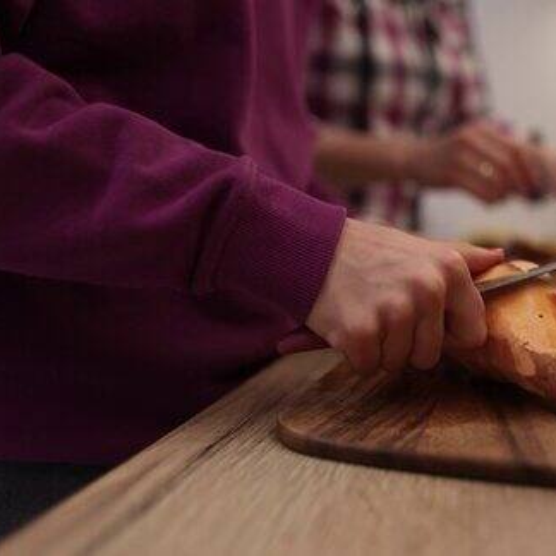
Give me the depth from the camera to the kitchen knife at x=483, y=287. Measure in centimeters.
99.8 centimeters
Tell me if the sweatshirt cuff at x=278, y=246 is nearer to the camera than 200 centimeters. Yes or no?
yes
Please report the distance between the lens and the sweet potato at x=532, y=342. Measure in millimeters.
959 millimeters
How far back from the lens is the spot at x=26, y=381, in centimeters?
99.9 centimeters
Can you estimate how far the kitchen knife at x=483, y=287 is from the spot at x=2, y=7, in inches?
14.1 inches
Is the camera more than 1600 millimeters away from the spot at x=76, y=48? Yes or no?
no
